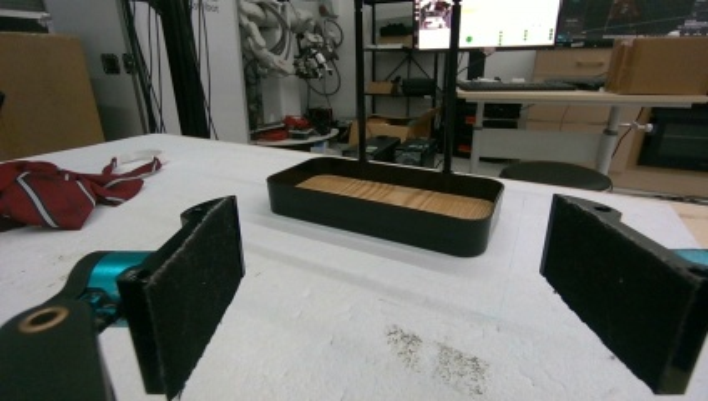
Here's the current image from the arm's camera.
> Which is further into the scene, the black tray seen at 376,221 or the point at 166,363?
That's the black tray seen at 376,221.
> Looking at this photo, would you say the point at 545,192 is nearer to the camera than the point at 673,20? Return a boolean.
true
> The point at 80,124 farther than the point at 436,326 by?
Around 1.535 m deeper.
> From where this photo was taken, how far away is the point at 187,131?
Maybe 1.448 m.
> what is distance between the black tray seen at 376,221 and the point at 266,96
Just about 3.104 m.
> camera to the point at 266,96 distance pls
3.143 m, roughly.
> distance the point at 436,326 and the point at 545,192
Approximately 0.250 m.
